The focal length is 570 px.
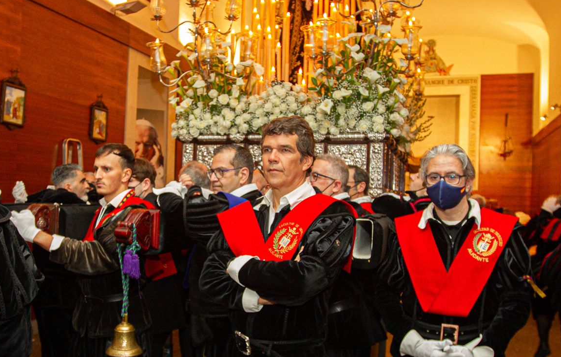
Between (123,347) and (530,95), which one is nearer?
(123,347)

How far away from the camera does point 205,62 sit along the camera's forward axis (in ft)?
16.1

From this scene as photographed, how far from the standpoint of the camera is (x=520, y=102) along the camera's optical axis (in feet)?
62.0

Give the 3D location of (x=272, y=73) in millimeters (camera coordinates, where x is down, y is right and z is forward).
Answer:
(-1280, -104, 6951)

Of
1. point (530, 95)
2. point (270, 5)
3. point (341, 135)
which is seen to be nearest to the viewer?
point (341, 135)

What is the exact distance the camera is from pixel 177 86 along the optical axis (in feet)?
17.6

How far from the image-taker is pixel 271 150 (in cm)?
225

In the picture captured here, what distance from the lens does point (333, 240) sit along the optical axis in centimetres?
208

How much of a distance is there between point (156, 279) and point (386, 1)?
9.50 feet

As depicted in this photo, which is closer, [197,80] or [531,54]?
[197,80]

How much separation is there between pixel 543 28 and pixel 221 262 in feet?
53.6

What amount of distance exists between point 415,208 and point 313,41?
2.43 m

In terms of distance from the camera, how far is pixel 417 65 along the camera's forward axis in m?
7.01

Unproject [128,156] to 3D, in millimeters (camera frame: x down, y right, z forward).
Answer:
(-117, -798, 2932)

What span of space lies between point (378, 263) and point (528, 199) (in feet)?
58.3

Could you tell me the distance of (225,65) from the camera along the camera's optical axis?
16.3 feet

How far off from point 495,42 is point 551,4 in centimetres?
535

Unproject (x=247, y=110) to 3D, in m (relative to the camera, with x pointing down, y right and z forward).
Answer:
(-0.58, -0.28, 4.82)

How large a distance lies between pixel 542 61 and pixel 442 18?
3195mm

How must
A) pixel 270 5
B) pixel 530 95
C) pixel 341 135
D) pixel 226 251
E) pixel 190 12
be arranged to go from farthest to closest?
pixel 530 95 > pixel 190 12 > pixel 270 5 > pixel 341 135 > pixel 226 251

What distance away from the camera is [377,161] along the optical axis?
4612 mm

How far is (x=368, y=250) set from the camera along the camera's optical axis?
241cm

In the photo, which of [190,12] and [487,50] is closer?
[190,12]
